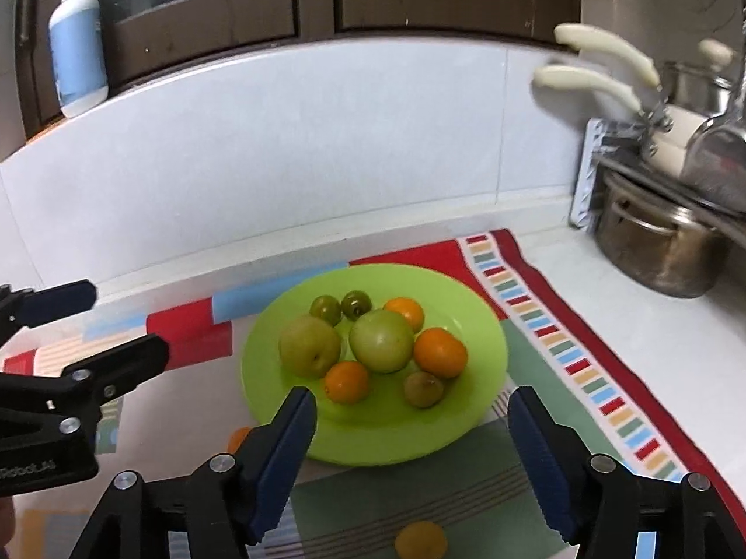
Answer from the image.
Is the statement that the small yellow fruit at (421, 544) outsizes the green plate at (372, 431) in real life untrue?
[A] yes [B] no
=> [A] yes
In 'the orange at (441, 352) is ___ the camera than the small yellow fruit at (421, 544)', which phrase, farther from or closer to, would make the sentence right?
[A] farther from [B] closer to
=> [A] farther from
